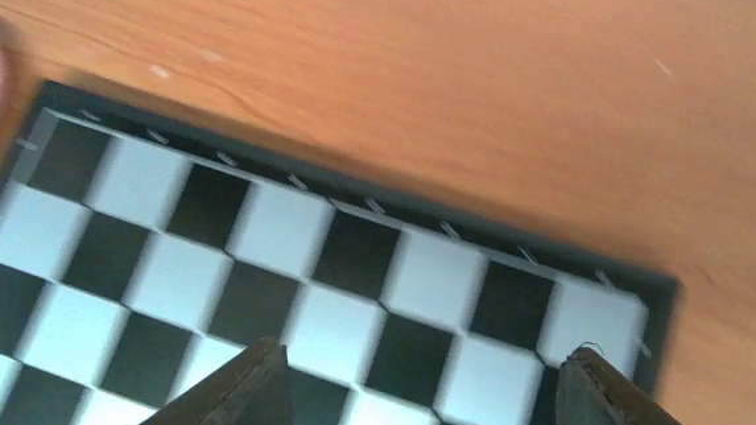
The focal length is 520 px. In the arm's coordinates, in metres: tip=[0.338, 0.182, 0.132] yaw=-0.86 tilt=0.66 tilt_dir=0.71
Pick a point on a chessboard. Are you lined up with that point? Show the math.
Chessboard: at (165, 243)
Where the gripper would land if lowered straight down: (430, 335)
Offset right in the picture ≈ -0.108 m
Offset up in the picture ≈ 0.035 m
Picture right, in the arm's axes = (cos(yaw), sin(yaw)) = (cos(-0.86), sin(-0.86)) = (0.652, -0.758)
Picture up, in the arm's axes = (-sin(yaw), cos(yaw)) = (0.758, 0.652)
Move = offset right × picture right + offset up × picture up = -0.108 × (0.652, -0.758) + 0.035 × (0.758, 0.652) = (-0.044, 0.105) m
Target = tip + move = (0.338, 0.182) + (-0.044, 0.105) = (0.294, 0.287) m
Distance to move = √((-0.044)² + 0.105²) = 0.114 m
Lined up (within 0.02 m)? 0.114 ≥ 0.02, so no
